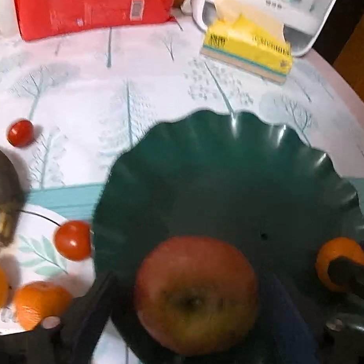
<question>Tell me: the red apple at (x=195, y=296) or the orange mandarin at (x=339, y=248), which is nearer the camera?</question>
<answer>The red apple</answer>
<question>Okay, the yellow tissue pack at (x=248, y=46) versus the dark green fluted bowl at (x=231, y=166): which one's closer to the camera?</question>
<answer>The dark green fluted bowl</answer>
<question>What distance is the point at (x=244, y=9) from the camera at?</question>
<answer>Approximately 12.1 inches</answer>
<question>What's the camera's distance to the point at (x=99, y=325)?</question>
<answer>Approximately 3.2 inches</answer>
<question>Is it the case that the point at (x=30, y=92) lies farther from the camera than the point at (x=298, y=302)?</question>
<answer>Yes</answer>
